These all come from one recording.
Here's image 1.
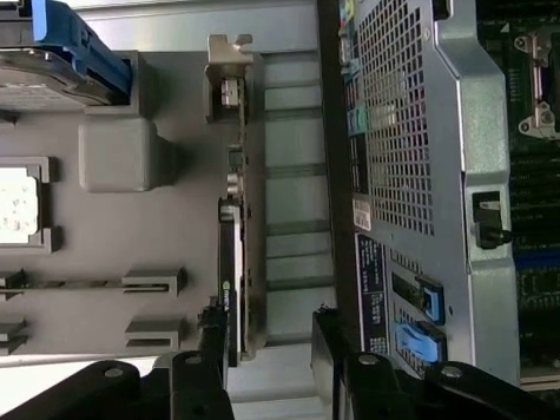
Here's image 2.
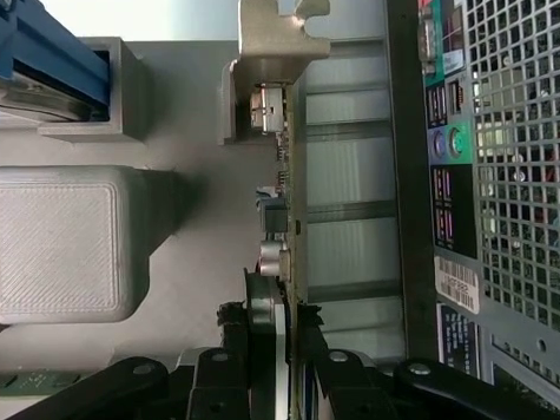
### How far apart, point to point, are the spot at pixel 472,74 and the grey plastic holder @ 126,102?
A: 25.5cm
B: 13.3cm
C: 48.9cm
B

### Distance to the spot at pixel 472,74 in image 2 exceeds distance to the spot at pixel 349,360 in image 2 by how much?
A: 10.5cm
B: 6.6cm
B

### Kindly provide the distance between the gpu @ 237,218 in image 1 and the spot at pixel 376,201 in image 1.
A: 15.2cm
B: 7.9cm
B

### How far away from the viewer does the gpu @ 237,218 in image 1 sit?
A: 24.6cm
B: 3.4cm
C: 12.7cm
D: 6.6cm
A

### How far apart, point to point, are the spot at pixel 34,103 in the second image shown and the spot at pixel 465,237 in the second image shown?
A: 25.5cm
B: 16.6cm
B

